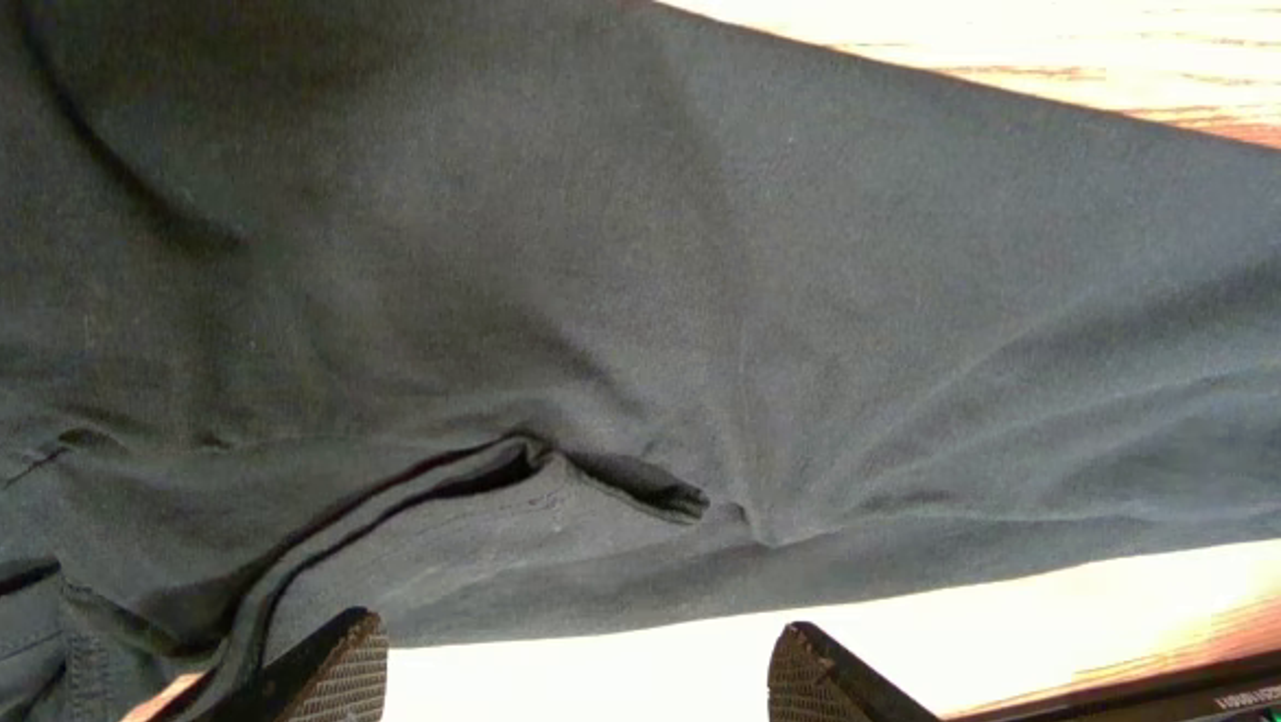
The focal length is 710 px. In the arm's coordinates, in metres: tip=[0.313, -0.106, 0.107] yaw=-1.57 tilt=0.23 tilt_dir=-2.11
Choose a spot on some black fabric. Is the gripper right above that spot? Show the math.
Black fabric: at (497, 318)
Where the gripper would land: (497, 288)
Gap right in the image ≈ -0.001 m
Gap up in the image ≈ -0.009 m
Image right, in the arm's axes = (cos(yaw), sin(yaw)) = (cos(-1.57), sin(-1.57)) = (0.001, -1.000)
Image up, in the arm's axes = (-sin(yaw), cos(yaw)) = (1.000, 0.001)
Move = gap right · image right + gap up · image up = -0.001 · (0.001, -1.000) + (-0.009) · (1.000, 0.001) = (-0.009, 0.001) m
Target = tip + move = (0.313, -0.106) + (-0.009, 0.001) = (0.304, -0.105) m
Distance to move = √((-0.009)² + 0.001²) = 0.009 m
Lined up (within 0.02 m)? 0.009 < 0.02, so yes
